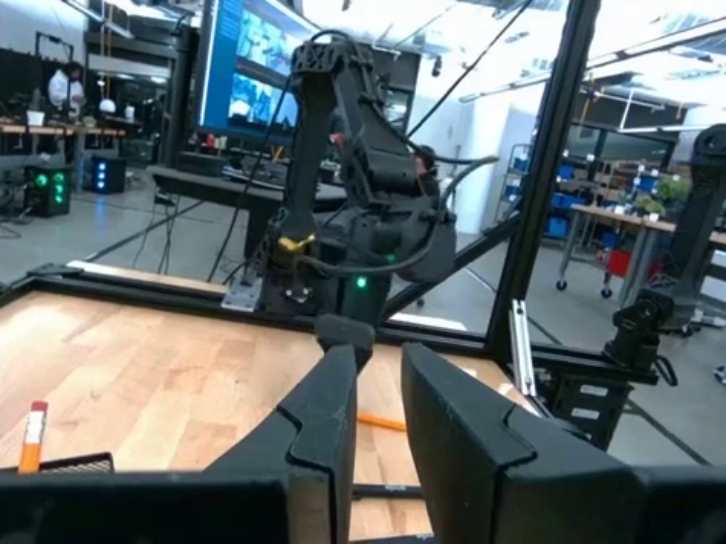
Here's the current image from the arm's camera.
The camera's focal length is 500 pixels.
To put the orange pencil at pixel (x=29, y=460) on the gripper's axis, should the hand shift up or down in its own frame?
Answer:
down
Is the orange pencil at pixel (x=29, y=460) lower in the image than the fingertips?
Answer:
yes
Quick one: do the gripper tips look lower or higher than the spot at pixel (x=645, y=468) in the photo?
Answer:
higher
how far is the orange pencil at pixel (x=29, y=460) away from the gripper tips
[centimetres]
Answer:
about 19.7 centimetres
